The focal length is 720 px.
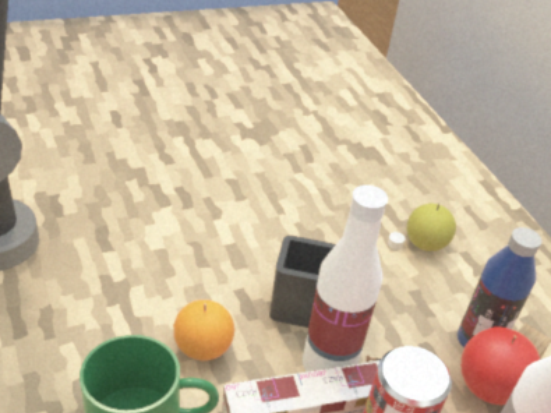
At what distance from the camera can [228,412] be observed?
673 mm

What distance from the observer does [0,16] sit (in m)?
0.689

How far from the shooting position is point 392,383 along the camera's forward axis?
60.2 centimetres

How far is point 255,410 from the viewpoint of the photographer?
66.2 centimetres

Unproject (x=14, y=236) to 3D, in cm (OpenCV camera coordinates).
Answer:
(-29.3, 3.6, 82.1)

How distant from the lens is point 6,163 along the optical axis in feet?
2.488

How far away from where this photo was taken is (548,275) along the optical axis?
91.2 centimetres

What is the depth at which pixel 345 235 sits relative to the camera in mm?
645

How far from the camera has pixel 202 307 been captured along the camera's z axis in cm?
73.3

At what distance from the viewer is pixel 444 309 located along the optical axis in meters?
0.847
